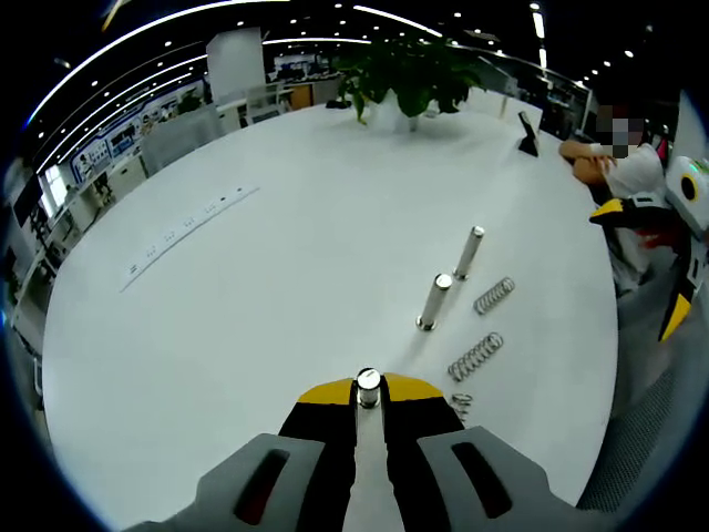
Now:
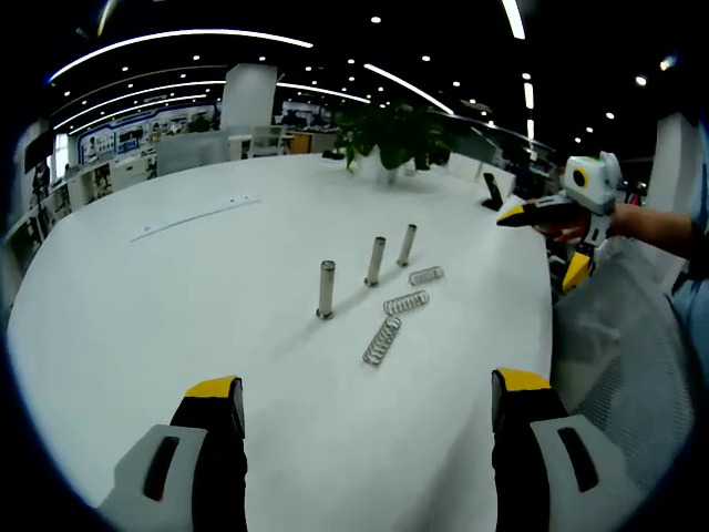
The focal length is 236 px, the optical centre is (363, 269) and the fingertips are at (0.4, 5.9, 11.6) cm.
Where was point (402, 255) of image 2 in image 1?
[461, 265]
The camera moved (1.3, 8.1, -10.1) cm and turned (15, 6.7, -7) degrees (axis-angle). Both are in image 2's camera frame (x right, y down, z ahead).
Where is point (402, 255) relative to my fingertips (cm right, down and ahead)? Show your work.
Same point in image 1: (461, 265)
Lens distortion: small
Corrected for the turn = (461, 265) rotated by (-15, -6.7, 7) degrees = (429, 337)
Parallax in y = 337 - 255 = 82 px
Pixels from centre = 337 - 269 = 68 px
Depth = (focal length · move down - pixels from centre · move ahead) / parallax = (236 · 8.1 - 68 · (-10.1)) / 82 = (1911.6 - (-686.8)) / 82 = 2598.4 / 82 = 31.7 cm
Right of the camera = (x - centre x) · depth / focal length = (402 - 363) · 31.7 / 236 = 5.2 cm
Down from the camera = (y - centre y) · depth / focal length = (255 - 269) · 31.7 / 236 = -1.9 cm
Offset = (right, down, depth) - fingertips = (5.2, -1.9, 31.7) - (0.4, 5.9, 11.6) = (4.8, -7.8, 20.1) cm
Would the fingertips close on that exact spot? no
